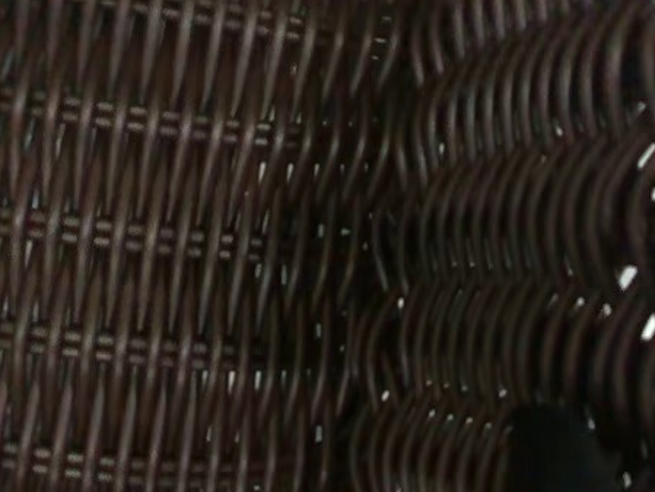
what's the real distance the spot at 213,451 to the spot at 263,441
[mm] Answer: 10 millimetres
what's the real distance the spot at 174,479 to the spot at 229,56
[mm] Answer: 86 millimetres
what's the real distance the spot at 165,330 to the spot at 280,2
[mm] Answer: 70 millimetres
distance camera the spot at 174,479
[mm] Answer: Depth: 178 millimetres.
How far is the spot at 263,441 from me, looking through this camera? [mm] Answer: Somewhere near 180 millimetres.
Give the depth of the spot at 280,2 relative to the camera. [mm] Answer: Close to 181 millimetres.
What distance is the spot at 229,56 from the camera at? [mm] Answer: It's about 180 millimetres away.
